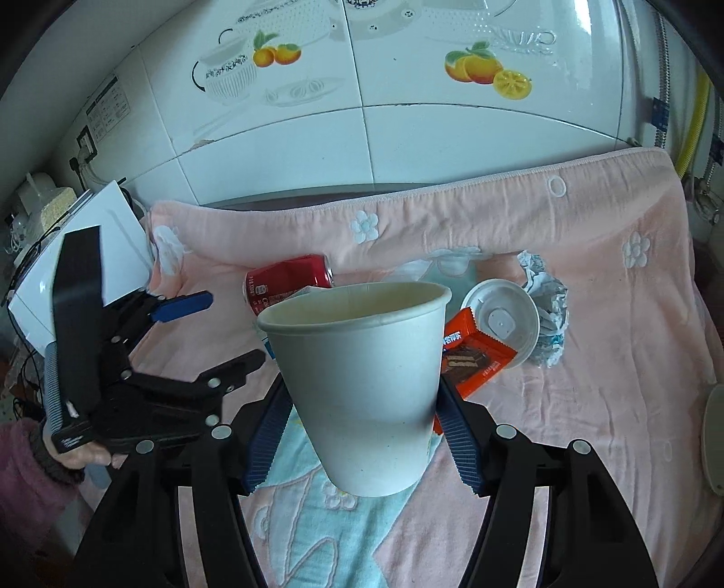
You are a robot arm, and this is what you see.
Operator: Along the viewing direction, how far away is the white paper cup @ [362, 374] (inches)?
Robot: 3.3in.
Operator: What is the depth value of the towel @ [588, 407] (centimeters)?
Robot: 21.5cm.
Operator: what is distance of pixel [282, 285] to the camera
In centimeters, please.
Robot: 33.0cm.
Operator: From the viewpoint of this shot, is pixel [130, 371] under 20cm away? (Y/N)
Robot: Y.
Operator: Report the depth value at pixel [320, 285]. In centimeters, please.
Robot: 33.2cm.
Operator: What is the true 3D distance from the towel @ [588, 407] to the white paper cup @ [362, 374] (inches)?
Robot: 11.6in.
